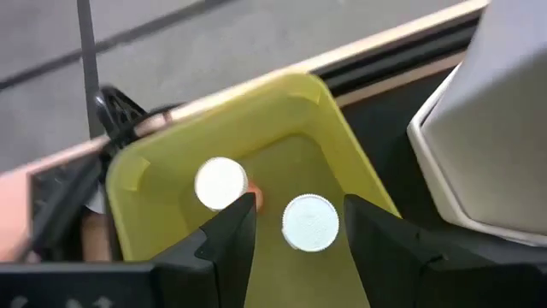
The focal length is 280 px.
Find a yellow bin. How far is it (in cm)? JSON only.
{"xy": [279, 129], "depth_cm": 21.0}
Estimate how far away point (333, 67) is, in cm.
22.2
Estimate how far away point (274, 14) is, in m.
1.324
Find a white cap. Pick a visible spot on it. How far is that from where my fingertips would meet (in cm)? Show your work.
Where the fingertips would meet: pixel (301, 205), depth: about 11.0 cm
White cap: pixel (310, 216), depth: about 13.7 cm
Ahead = object depth - fingertip depth = 13.7 - 11.0 = 2.7 cm
Right of the fingertips: about 0.7 cm
Down from the fingertips: about 1.1 cm
Total distance = sqrt(ahead^2 + right^2 + down^2) = sqrt(2.7^2 + 0.7^2 + 1.1^2) = 3.0 cm
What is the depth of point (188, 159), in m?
0.193
